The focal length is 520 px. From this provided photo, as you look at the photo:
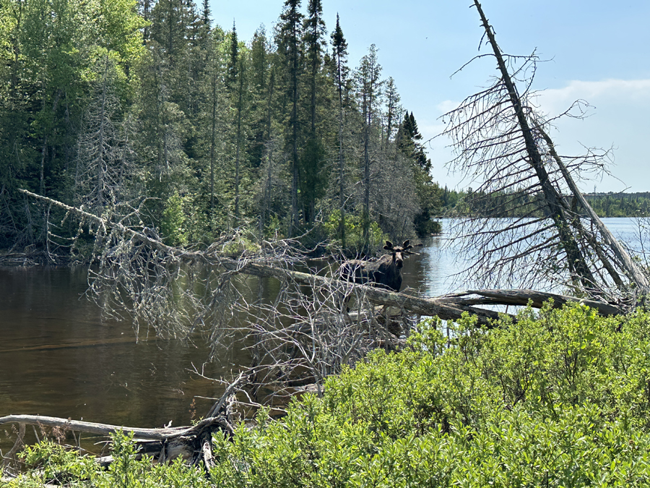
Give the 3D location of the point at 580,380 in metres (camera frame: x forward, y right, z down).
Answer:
(3.01, 1.47, 0.79)

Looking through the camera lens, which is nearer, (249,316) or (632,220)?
(632,220)

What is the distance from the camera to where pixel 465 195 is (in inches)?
321

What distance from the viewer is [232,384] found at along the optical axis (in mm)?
6477

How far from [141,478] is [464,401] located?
1.72 meters

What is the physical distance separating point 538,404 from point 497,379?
0.76m

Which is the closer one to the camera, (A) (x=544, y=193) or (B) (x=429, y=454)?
(B) (x=429, y=454)

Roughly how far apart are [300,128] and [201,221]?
34.2 feet

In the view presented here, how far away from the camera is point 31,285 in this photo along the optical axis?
21.2m

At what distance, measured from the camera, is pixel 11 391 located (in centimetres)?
913

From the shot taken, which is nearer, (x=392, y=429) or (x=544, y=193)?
(x=392, y=429)

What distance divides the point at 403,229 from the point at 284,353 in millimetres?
35412

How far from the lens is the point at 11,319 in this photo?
14.6 m

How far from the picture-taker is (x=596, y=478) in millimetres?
1786

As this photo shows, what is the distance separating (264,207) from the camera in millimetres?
41938

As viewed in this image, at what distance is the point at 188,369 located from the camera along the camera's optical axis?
10.8m

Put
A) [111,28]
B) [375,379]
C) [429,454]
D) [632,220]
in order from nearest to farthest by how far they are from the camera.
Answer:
[429,454]
[375,379]
[632,220]
[111,28]

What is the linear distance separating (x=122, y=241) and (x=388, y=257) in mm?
5641

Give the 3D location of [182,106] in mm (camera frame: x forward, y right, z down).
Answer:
(43688, -11958, -11504)

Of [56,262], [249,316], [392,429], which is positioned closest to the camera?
[392,429]

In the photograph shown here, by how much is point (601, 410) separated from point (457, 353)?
1.09m

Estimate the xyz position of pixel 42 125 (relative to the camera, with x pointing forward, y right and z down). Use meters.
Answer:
(32.38, -17.52, -7.36)

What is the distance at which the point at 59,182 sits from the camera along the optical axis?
33.3 meters
